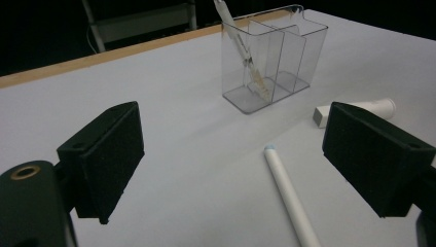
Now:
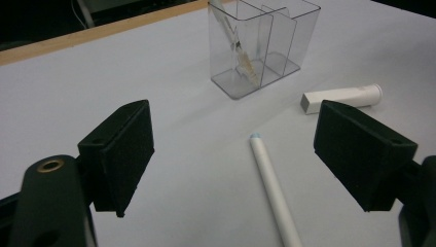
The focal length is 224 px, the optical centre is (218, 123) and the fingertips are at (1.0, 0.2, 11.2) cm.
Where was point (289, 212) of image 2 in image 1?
[310, 224]
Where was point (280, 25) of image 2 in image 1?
[290, 42]
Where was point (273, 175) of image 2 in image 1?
[290, 186]
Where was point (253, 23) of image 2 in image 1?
[265, 38]
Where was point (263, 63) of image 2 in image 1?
[274, 80]
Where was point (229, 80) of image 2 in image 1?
[241, 96]
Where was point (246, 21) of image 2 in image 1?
[258, 36]
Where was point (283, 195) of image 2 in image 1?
[302, 207]
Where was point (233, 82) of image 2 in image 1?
[245, 98]
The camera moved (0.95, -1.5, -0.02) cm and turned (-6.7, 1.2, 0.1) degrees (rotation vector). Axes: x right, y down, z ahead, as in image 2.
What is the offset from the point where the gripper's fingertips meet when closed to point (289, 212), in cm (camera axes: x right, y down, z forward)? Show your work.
Same point in image 1: (310, 224)
Lens distortion: small
Without the rotation = (310, 224) rotated by (6.7, -1.2, -0.1) degrees = (301, 193)
Parallax in y = 193 − 212 = -19 px
Pixels from centre = 193 − 123 = 70 px
Depth = (focal length × move down − pixels from centre × move ahead) / parallax = (224 × (-1.5) − 70 × (-0.02)) / (-19) = (-336 − (-1.4)) / (-19) = -334.6 / (-19) = 17.6 cm
Right of the camera = (x − centre x) × depth / focal length = (289 − 218) × 17.6 / 224 = 5.6 cm
Down from the camera = (y − centre y) × depth / focal length = (212 − 123) × 17.6 / 224 = 7.0 cm
Offset = (right, down, depth) − fingertips = (5.6, 7.0, 17.6) − (1.0, 0.2, 11.2) = (4.6, 6.8, 6.4) cm
Between the fingers? no
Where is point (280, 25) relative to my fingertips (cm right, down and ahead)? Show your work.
Same point in image 1: (290, 42)
Lens distortion: small
Without the rotation = (290, 42) rotated by (6.7, -1.2, -0.1) degrees = (288, 11)
Parallax in y = 11 − 25 = -14 px
Pixels from centre = 11 − 123 = -112 px
Depth = (focal length × move down − pixels from centre × move ahead) / parallax = (224 × (-1.5) − (-112) × (-0.02)) / (-14) = (-336 − 2.24) / (-14) = -338.24 / (-14) = 24.2 cm
Right of the camera ≈ 6.7 cm
Down from the camera ≈ -10.7 cm
Offset = (right, down, depth) − fingertips = (6.7, -10.7, 24.2) − (1.0, 0.2, 11.2) = (5.7, -10.9, 13.0) cm
Between the fingers? no
